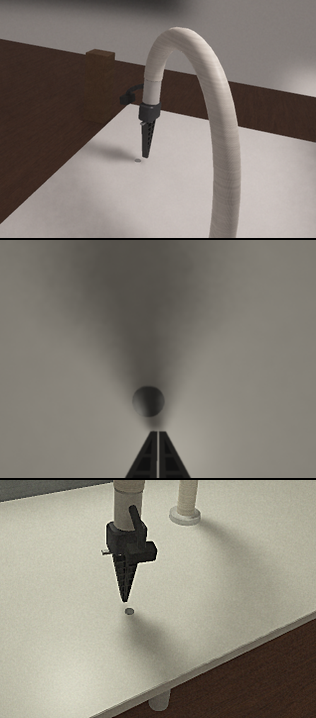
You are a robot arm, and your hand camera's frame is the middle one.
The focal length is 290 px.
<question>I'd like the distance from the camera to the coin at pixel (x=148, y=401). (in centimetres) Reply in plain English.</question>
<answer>In this image, the depth of the coin at pixel (x=148, y=401) is roughly 17.3 cm.</answer>
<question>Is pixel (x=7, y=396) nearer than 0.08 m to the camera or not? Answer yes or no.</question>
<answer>No.</answer>
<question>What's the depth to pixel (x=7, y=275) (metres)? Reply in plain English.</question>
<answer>The camera is separated from pixel (x=7, y=275) by 0.163 m.</answer>
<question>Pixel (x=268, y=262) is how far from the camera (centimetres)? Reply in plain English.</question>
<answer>From the viewpoint of this photo, pixel (x=268, y=262) is 16.3 cm away.</answer>
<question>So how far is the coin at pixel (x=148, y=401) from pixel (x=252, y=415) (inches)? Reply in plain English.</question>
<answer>distance from the coin at pixel (x=148, y=401) to pixel (x=252, y=415) is roughly 2.6 in</answer>
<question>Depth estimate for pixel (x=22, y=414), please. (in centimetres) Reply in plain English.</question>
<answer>Pixel (x=22, y=414) is at a depth of 17.6 cm.</answer>
